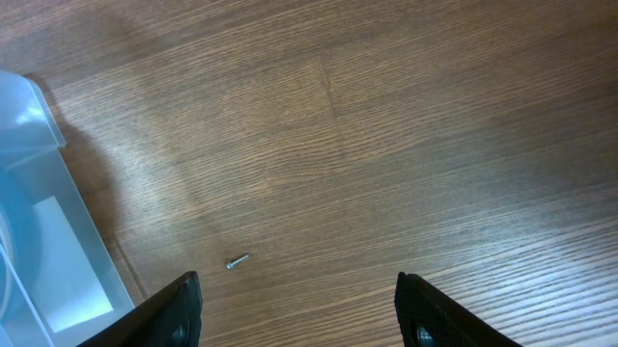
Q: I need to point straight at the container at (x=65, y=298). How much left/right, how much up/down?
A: Pointing the fingers straight at the container calls for a shift of 23.4 centimeters to the left and 16.4 centimeters down.
